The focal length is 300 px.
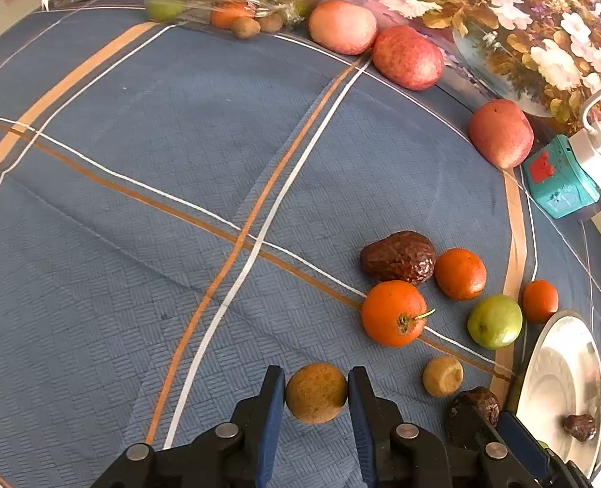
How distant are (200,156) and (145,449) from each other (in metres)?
0.163

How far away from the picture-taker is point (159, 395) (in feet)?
0.386

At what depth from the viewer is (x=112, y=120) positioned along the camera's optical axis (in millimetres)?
170

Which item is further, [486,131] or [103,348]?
[486,131]

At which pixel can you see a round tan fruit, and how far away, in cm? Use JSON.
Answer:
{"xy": [316, 399], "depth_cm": 10.0}

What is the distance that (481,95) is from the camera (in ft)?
0.974

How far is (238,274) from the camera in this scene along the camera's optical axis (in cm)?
15.3

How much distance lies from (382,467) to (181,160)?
0.605 ft

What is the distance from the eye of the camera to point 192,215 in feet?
0.522

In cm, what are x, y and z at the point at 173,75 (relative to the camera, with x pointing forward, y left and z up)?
(20.0, 10.3, 14.2)

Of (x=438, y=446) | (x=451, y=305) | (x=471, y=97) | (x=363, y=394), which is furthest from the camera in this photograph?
(x=471, y=97)

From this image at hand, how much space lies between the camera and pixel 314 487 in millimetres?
116

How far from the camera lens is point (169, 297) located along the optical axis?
139 mm

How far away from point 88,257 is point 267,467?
139 mm

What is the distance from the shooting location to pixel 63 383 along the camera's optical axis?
10.3cm

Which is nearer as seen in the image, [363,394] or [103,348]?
[363,394]

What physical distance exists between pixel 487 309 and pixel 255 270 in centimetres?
15.0

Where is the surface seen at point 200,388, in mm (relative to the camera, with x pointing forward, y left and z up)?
(125, 49, -67)
